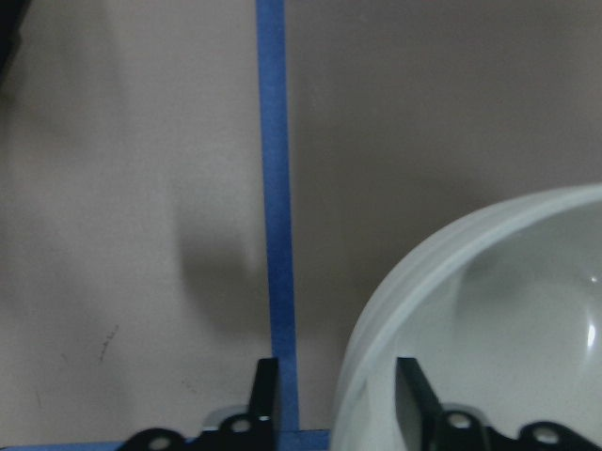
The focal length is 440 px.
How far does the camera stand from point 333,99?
16.2cm

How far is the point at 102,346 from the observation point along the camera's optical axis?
0.578 feet

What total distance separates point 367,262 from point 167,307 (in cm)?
8.2

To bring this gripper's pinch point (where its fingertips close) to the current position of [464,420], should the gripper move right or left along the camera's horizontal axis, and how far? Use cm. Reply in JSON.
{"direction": "right", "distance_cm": 2.9}

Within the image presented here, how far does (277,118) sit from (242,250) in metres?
0.052

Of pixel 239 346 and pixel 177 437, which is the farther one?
pixel 239 346

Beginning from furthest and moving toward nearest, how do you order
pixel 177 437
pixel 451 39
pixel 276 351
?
pixel 276 351 > pixel 451 39 > pixel 177 437

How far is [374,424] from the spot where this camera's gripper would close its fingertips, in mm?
34

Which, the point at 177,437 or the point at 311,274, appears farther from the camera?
the point at 311,274

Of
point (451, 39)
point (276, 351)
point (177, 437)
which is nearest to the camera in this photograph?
point (177, 437)

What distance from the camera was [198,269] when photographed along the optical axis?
17.2 cm

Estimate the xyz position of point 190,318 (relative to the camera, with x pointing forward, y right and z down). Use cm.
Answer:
(17.6, -4.6, 3.7)

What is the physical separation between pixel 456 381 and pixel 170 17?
0.182 m

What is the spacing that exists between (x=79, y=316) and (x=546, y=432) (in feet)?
0.534

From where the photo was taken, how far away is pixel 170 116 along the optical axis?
16.0 cm

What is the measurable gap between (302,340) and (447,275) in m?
0.064

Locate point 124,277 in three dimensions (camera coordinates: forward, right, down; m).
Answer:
(0.171, -0.070, 0.020)

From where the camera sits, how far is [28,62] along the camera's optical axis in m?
0.153

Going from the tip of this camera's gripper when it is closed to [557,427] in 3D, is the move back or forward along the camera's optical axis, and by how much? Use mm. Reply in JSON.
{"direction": "back", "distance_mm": 57}

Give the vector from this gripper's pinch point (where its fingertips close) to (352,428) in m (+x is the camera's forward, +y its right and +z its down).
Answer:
(0.005, 0.006, 0.019)

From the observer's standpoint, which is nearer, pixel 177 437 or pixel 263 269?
pixel 177 437

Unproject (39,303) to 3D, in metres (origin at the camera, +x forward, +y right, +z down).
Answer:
(0.171, -0.103, 0.030)

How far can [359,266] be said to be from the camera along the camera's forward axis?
0.176 m

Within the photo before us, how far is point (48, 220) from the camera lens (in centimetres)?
16.4

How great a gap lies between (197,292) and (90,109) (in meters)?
0.079

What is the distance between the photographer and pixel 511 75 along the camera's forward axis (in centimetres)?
16.4

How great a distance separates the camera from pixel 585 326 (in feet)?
0.609
